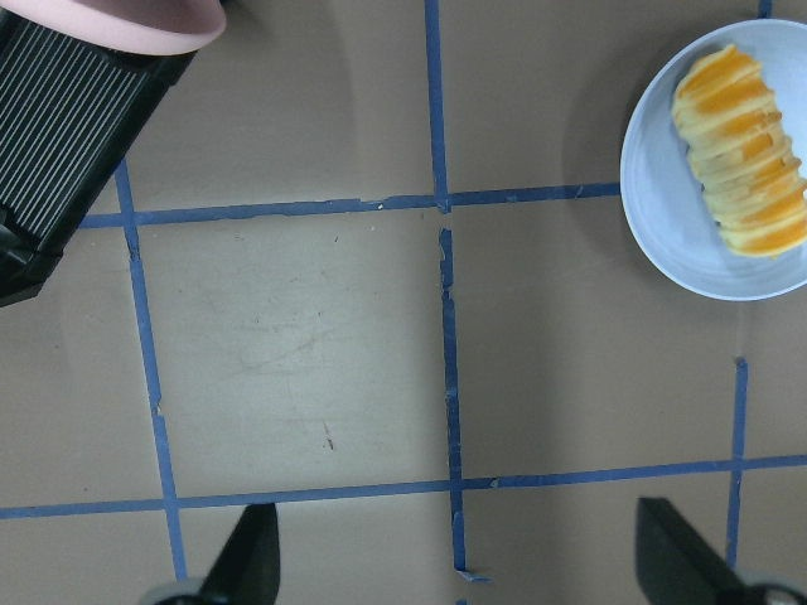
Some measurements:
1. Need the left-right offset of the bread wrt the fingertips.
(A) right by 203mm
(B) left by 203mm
(A)
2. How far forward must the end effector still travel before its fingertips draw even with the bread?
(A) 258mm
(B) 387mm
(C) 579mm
(A)
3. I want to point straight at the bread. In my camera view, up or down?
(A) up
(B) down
(A)
